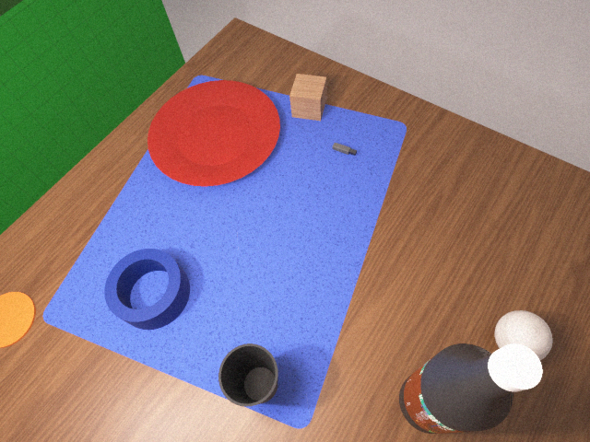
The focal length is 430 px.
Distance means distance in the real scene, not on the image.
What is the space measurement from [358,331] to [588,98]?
5.482 feet

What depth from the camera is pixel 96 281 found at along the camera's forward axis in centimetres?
67.1

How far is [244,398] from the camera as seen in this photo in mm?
542

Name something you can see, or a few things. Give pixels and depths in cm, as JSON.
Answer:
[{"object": "plate", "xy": [213, 133], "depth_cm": 78.7}, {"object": "cup", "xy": [248, 375], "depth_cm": 58.6}, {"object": "ball", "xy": [525, 331], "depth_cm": 52.8}, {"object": "bottle", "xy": [467, 388], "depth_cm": 35.0}]

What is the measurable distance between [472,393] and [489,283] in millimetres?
315

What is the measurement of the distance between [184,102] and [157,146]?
111 millimetres

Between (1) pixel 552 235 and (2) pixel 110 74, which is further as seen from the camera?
(2) pixel 110 74

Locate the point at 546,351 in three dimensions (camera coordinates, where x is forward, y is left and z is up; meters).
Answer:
(0.527, -0.312, -0.162)

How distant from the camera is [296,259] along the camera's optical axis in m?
0.664

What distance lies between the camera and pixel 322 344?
1.974 feet

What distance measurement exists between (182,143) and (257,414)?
0.482 metres

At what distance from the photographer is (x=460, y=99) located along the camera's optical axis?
1742mm

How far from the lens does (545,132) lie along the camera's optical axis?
1.639 metres

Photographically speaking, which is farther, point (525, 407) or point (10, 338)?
point (10, 338)

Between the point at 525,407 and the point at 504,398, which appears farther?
the point at 525,407

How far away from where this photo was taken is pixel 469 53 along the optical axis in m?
1.856

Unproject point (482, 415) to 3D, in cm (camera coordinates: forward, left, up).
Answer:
(35.9, -15.8, -16.5)

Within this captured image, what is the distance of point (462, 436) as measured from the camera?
537mm
